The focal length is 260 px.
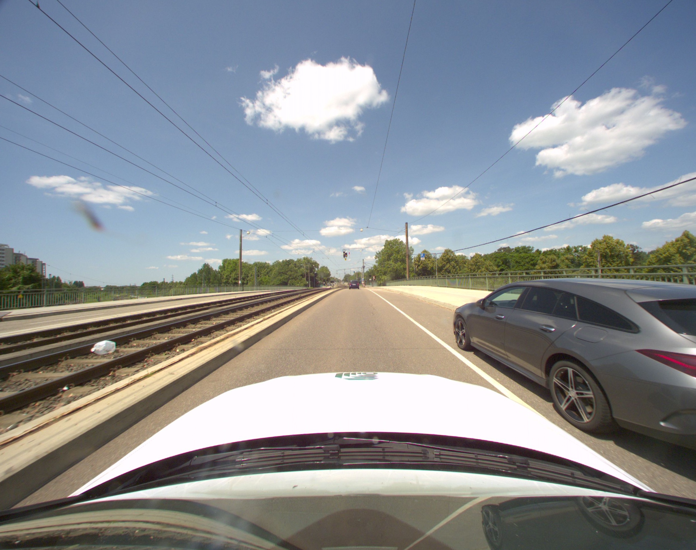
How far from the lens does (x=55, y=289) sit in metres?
18.1

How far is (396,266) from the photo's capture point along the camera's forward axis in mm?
72987

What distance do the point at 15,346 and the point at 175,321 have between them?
3174 mm

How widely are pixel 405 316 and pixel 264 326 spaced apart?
16.7ft

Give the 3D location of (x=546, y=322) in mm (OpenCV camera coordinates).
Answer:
(2222, 561, 2990)

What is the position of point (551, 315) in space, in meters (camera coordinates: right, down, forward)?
(2.29, 0.48, 3.00)

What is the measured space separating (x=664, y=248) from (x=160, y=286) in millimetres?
83466

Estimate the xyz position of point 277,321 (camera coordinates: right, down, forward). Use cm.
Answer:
(-230, 147, 800)

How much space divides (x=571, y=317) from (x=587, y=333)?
32 cm

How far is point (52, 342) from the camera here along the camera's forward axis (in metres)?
5.84

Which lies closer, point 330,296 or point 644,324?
point 644,324

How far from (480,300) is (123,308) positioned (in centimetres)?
2076

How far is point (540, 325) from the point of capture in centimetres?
303

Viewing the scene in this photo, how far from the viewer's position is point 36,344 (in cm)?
556

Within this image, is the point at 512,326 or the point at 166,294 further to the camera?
the point at 166,294

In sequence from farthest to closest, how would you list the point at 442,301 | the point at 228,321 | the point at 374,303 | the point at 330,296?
the point at 330,296, the point at 374,303, the point at 442,301, the point at 228,321

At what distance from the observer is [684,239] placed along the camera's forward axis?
47.5 m

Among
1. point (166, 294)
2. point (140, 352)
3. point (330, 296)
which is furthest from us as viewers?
point (166, 294)

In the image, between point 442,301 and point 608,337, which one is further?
point 442,301

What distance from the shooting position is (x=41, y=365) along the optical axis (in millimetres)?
4309

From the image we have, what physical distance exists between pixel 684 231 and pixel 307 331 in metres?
74.9

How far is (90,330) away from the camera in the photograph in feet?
21.8

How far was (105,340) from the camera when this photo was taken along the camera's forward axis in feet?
19.8
